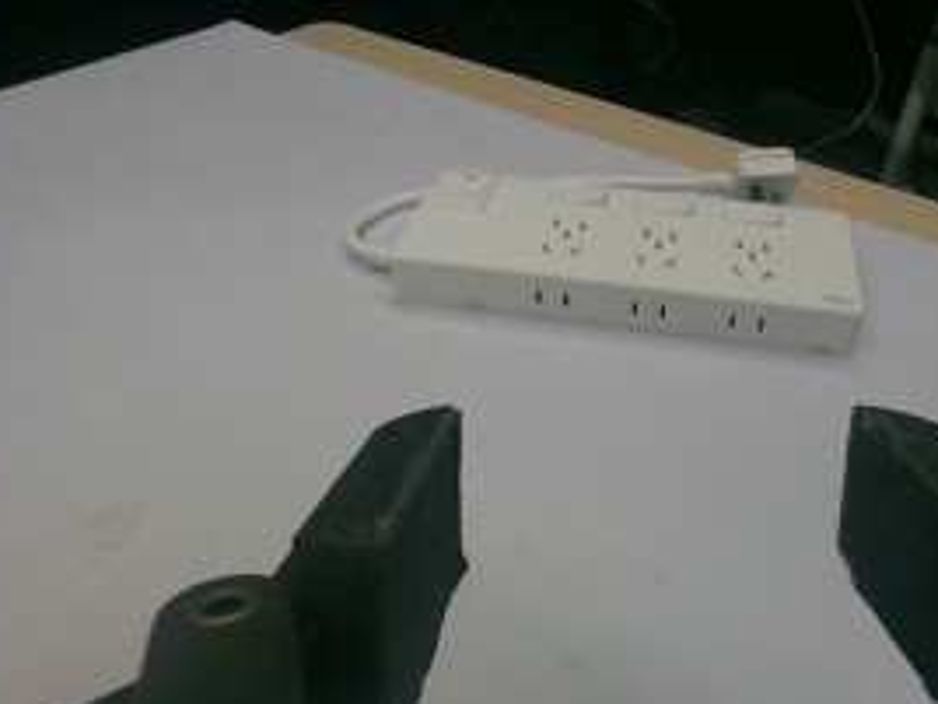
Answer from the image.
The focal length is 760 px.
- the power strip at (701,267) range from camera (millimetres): 345
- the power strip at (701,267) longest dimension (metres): 0.212
